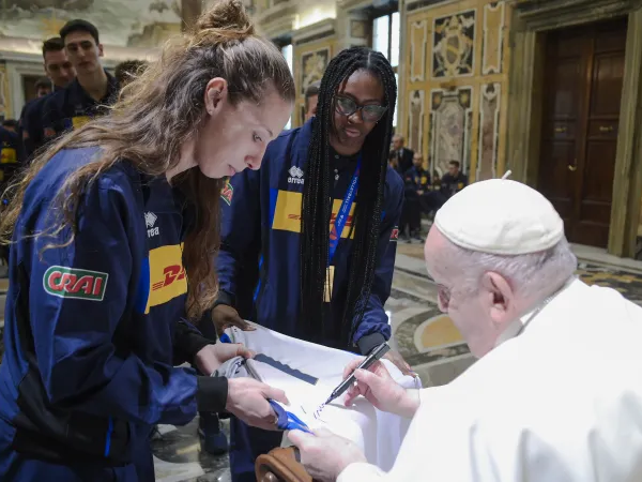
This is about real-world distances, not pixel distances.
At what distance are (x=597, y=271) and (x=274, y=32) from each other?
1014cm

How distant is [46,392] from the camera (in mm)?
1043

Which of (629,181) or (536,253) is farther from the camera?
(629,181)

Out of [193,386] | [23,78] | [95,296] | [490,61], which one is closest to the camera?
[95,296]

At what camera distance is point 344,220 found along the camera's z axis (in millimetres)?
1944

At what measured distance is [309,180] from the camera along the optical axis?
191cm

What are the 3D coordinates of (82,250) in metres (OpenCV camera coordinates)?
(-0.40, 0.02, 0.97)

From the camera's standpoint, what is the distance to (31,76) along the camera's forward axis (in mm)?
15217

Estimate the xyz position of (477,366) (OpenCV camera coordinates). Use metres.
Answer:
(0.27, 0.22, 0.99)

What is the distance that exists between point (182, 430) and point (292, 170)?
1797mm

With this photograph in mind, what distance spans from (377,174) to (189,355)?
0.87 meters

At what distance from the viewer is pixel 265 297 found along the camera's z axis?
194cm

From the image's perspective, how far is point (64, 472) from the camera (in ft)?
3.65

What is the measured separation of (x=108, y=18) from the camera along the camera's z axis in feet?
53.8

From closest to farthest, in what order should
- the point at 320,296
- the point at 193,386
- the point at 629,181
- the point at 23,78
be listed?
the point at 193,386 → the point at 320,296 → the point at 629,181 → the point at 23,78

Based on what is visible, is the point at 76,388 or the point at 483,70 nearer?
the point at 76,388

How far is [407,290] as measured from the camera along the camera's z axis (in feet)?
18.5

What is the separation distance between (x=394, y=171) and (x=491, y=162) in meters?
7.27

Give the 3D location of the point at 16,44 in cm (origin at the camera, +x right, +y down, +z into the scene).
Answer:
(-798, -515, 1513)

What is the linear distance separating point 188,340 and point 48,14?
17249mm

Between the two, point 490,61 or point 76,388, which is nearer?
point 76,388

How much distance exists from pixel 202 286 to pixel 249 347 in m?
0.26

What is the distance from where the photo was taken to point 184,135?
1.13 meters
